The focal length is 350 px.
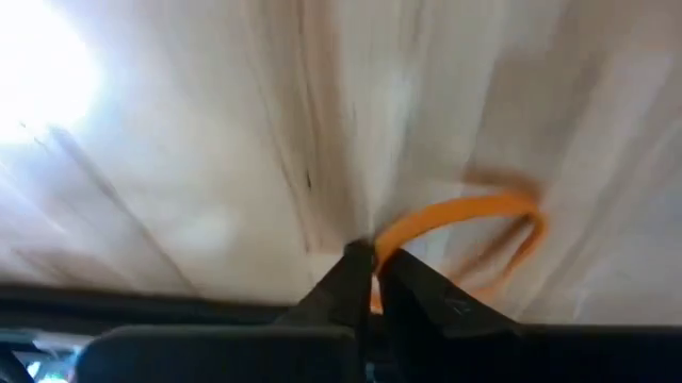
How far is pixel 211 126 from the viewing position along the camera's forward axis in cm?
7.7

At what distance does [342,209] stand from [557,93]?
0.182 feet

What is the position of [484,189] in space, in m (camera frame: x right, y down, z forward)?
(0.034, -0.001, 0.083)

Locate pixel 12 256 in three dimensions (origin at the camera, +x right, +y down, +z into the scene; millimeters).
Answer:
(-137, 26, 141)

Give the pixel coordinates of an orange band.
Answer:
(465, 209)

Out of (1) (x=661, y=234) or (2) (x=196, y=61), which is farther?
(1) (x=661, y=234)

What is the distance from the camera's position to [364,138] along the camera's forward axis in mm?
75

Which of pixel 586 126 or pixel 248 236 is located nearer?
pixel 586 126

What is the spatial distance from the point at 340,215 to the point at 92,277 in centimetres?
12.4

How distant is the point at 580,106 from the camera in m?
0.06

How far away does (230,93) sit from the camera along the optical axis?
70mm

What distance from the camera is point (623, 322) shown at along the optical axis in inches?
4.96

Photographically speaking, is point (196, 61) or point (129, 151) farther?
point (129, 151)

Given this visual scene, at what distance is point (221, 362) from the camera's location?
0.04 meters

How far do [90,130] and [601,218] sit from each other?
0.13m

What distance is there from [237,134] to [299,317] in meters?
0.04

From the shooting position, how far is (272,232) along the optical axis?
0.350ft

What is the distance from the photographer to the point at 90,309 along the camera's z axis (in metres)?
0.16
